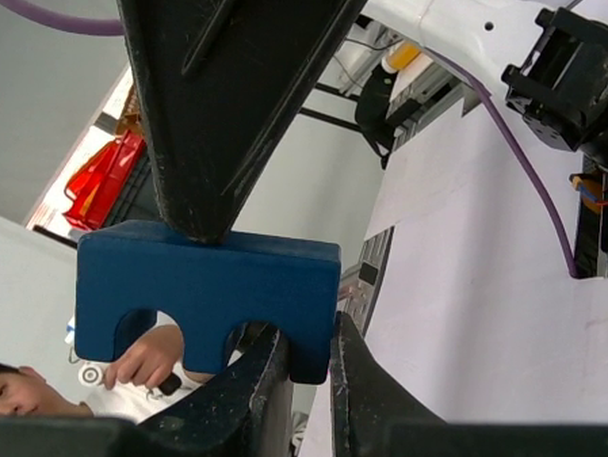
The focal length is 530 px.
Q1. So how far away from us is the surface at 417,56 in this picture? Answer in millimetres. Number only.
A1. 1091

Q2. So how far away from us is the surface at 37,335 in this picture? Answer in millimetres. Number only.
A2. 2225

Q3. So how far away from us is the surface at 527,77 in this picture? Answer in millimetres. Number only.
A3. 388

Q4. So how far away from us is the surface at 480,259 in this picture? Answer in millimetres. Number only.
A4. 609

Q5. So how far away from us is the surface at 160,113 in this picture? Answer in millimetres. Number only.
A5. 118

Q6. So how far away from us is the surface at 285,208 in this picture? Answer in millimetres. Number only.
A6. 2781

